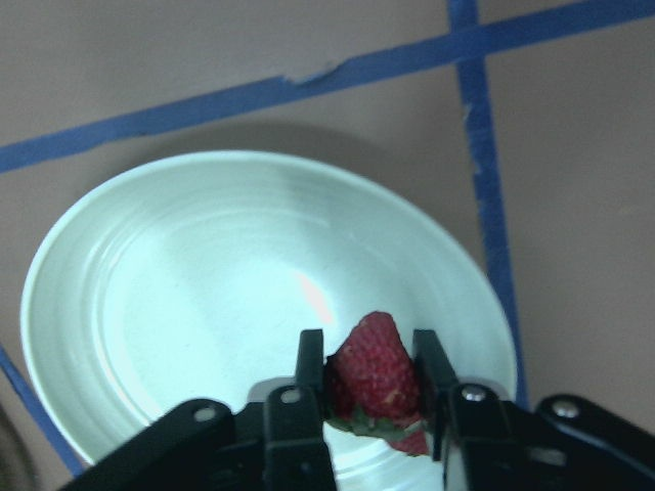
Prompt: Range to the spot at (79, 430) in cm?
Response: 21.8 centimeters.

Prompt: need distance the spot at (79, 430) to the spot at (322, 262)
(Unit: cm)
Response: 14.0 centimeters.

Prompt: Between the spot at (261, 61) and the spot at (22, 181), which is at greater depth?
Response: The spot at (22, 181).

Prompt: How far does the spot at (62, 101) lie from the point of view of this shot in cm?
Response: 17.5 centimeters.

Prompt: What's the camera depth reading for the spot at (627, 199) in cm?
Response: 17.7 centimeters.

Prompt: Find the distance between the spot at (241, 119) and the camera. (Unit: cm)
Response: 17.3 centimeters.

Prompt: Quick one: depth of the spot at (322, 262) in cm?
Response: 18.8 centimeters.

